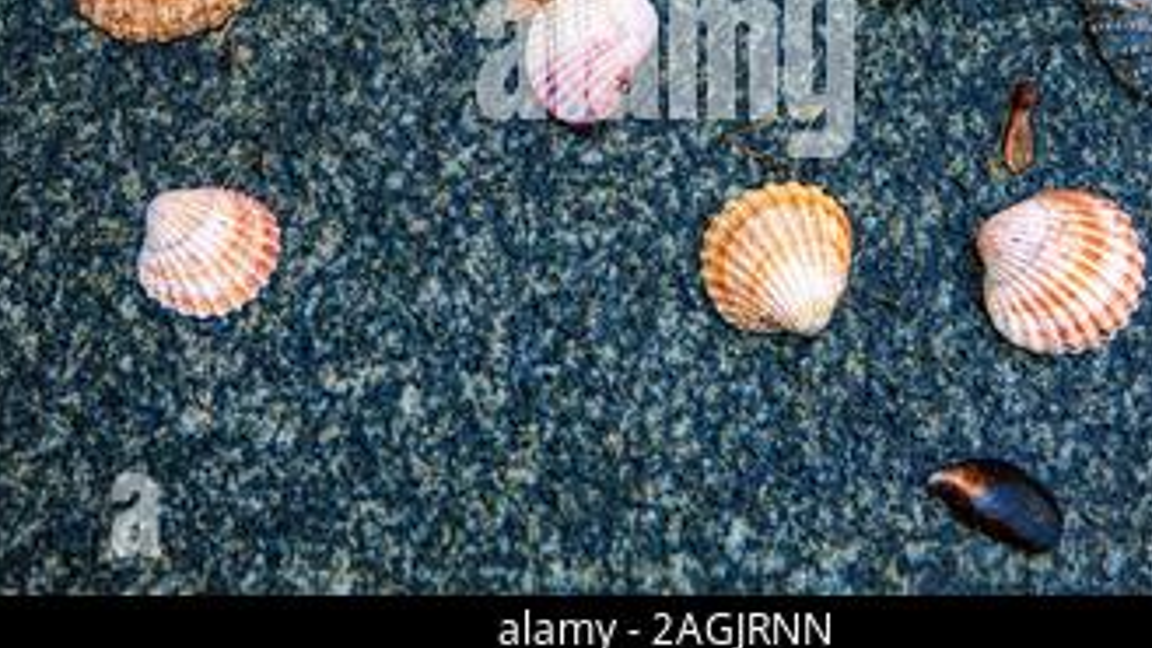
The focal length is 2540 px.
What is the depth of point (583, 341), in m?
0.41
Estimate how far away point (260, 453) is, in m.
0.40
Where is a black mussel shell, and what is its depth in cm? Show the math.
Location: (1003, 502)
Endpoints: (936, 474), (1059, 534)
Size in pixels = √((1059 − 936)² + (534 − 474)²) = 137 px
Physical size ≈ 2.1 cm
Depth = focal length × physical size / size in pixels = 2540 × 2.1 / 137 = 38.9 cm
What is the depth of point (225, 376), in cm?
40.3
